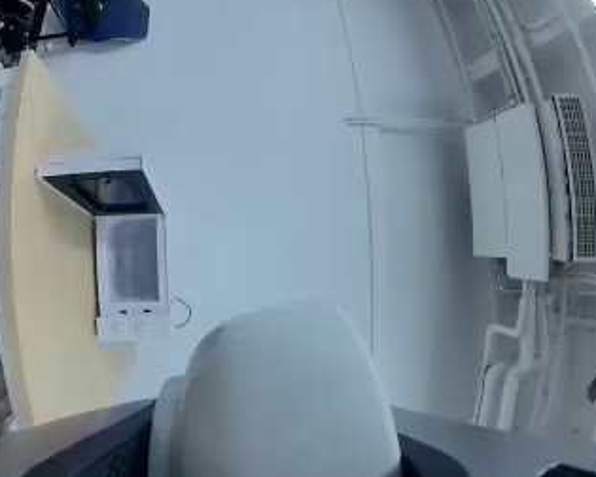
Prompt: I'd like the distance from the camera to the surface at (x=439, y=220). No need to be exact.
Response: 191 centimetres

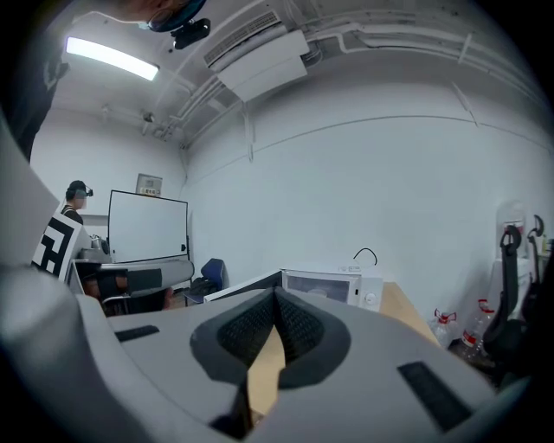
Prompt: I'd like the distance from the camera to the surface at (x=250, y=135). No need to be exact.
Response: 142 centimetres

